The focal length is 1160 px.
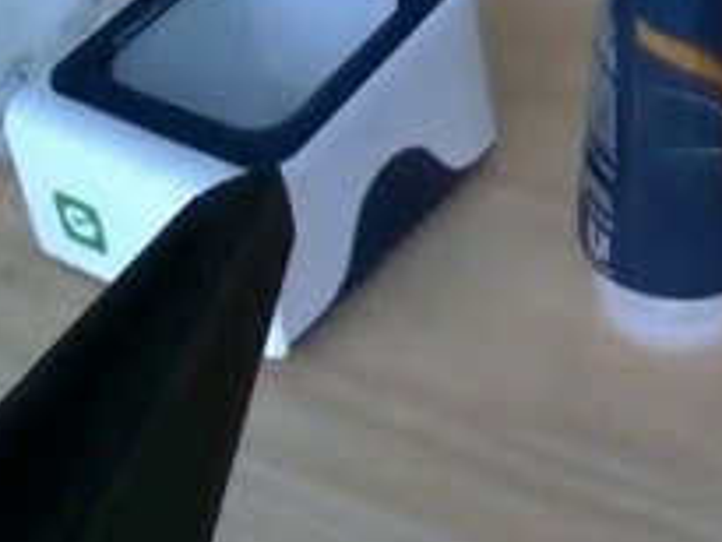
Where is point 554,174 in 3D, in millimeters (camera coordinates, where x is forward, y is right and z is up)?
(375, 63, 31)

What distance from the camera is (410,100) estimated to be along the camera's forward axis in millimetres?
334

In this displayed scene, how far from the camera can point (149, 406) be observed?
3.65 inches

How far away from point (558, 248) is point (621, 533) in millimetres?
101

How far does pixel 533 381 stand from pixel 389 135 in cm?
8.0

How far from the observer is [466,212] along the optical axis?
14.53 inches

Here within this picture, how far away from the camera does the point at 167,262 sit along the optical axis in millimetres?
108

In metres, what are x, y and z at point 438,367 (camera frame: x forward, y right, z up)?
(0.327, 0.022, -0.027)

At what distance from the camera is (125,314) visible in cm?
10.1

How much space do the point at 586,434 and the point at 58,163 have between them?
0.162m

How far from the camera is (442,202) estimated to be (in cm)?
37.5

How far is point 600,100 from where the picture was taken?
0.260 meters

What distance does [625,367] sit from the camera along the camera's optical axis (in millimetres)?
314

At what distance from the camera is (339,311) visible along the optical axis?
1.144 feet

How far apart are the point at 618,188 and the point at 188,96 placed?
12.6 cm

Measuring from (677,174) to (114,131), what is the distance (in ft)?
0.503

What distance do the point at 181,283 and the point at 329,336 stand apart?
0.781ft

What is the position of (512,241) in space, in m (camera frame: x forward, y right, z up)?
(0.357, 0.046, 0.009)
